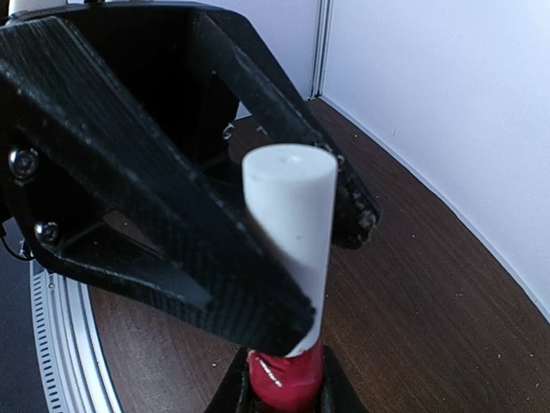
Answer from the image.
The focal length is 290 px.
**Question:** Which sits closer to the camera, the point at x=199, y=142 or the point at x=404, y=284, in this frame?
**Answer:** the point at x=199, y=142

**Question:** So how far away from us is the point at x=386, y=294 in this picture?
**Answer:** 434 mm

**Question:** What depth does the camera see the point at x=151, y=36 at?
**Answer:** 68 mm

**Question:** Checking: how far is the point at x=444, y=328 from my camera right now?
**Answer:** 393 mm

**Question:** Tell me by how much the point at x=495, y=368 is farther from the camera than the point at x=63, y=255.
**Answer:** 276 mm

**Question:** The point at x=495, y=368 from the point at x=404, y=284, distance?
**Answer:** 230 mm

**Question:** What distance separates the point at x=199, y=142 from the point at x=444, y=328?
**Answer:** 475 mm

